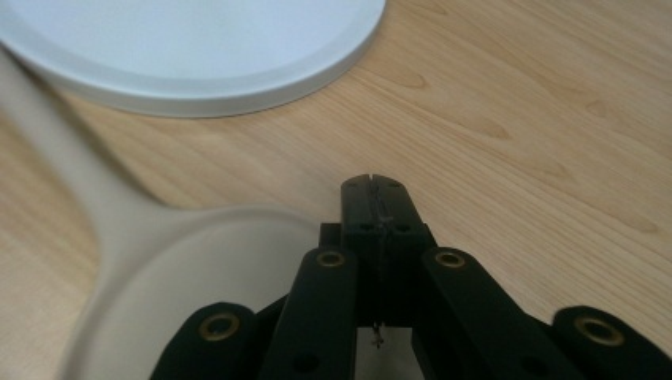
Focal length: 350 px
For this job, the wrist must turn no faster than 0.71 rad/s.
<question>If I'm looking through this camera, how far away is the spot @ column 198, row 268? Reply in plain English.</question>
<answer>It's about 0.126 metres away.</answer>
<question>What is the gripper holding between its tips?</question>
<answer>Nothing</answer>
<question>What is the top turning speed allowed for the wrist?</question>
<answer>0.71 rad/s</answer>
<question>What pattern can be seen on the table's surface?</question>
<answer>Light brown wood grain</answer>
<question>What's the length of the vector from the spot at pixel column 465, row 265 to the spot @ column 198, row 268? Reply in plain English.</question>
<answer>It comes to 0.095 metres.</answer>
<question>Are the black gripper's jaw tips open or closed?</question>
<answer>The jaw tips are closed together.</answer>
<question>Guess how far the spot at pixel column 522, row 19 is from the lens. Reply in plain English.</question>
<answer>0.228 metres or so.</answer>
